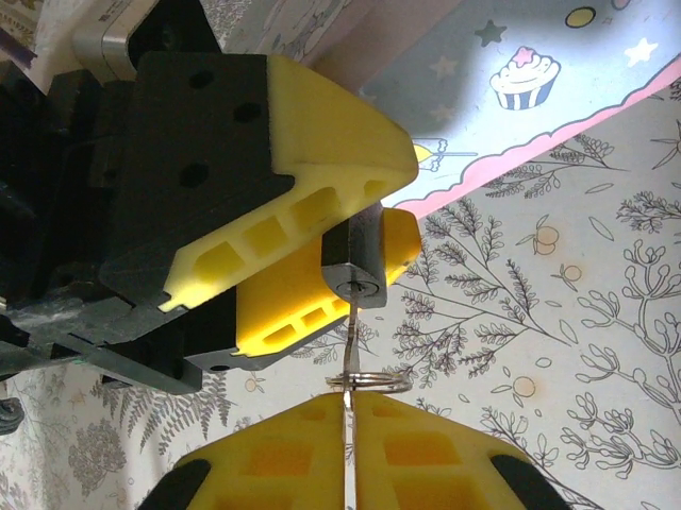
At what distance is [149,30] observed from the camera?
12.8 cm

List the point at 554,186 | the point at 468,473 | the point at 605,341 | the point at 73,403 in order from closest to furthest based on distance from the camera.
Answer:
the point at 468,473 < the point at 605,341 < the point at 554,186 < the point at 73,403

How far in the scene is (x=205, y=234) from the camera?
7.6cm

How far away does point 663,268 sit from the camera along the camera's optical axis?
0.550 feet

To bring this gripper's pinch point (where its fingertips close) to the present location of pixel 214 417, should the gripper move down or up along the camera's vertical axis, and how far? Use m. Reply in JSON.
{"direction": "down", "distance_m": 0.071}

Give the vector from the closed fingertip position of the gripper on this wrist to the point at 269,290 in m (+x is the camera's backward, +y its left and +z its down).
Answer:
(-0.025, 0.022, -0.025)

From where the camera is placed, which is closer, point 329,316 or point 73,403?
point 329,316

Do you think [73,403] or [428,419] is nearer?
[428,419]

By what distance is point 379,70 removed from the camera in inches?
4.01

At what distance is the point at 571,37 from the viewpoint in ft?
0.316

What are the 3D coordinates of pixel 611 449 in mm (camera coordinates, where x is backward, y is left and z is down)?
(-164, -107, 78)

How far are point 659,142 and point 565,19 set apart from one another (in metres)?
0.120

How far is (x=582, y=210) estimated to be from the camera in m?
0.187

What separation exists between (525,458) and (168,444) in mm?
287

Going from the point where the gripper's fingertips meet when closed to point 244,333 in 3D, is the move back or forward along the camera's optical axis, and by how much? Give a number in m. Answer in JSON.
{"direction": "forward", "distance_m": 0.023}

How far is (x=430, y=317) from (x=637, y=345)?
88 millimetres

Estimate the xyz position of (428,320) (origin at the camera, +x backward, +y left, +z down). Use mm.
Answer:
(-212, -43, 34)

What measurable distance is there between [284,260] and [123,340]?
47 mm

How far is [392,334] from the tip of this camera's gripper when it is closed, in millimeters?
130

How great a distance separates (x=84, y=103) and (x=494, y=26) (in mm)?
98

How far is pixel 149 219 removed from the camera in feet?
0.240

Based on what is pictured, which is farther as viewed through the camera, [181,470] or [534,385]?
[534,385]

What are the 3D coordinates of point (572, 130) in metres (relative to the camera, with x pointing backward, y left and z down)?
(-0.121, -0.068, -0.037)

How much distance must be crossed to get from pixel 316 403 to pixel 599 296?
0.149 meters

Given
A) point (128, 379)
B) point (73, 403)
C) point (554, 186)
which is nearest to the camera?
point (128, 379)

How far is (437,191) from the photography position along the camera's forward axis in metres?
0.144

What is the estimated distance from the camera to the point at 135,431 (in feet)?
1.004
